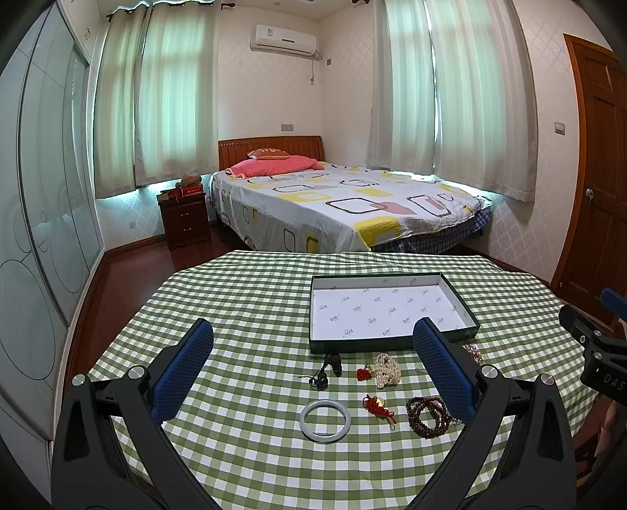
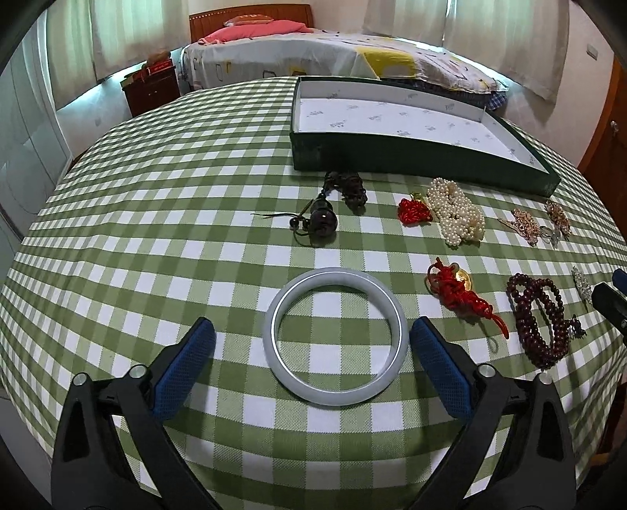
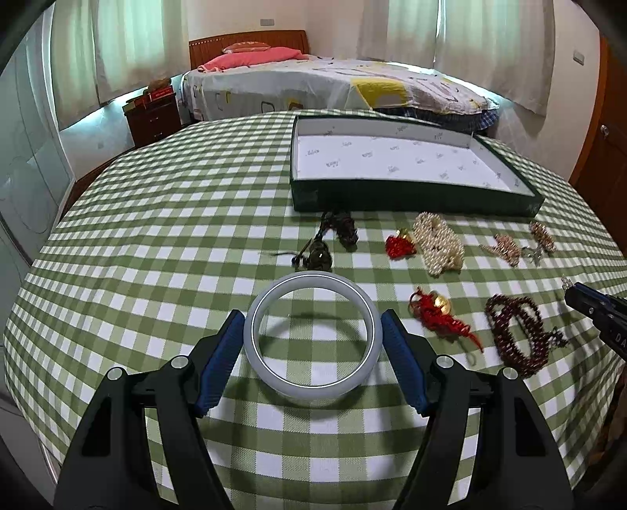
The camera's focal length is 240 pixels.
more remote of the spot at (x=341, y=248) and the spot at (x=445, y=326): the spot at (x=341, y=248)
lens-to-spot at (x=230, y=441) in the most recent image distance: 10 cm
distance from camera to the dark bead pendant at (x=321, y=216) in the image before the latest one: 14 cm
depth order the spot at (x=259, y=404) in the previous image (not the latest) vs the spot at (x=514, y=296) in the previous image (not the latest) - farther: the spot at (x=514, y=296) in the previous image (not the latest)
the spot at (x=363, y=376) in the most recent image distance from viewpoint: 10 cm
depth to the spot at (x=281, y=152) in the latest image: 32 cm
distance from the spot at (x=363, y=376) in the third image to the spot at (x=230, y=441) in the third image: 8 cm
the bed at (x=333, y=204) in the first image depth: 103 cm
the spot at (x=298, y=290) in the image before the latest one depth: 12 cm
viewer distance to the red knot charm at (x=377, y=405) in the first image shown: 29 cm
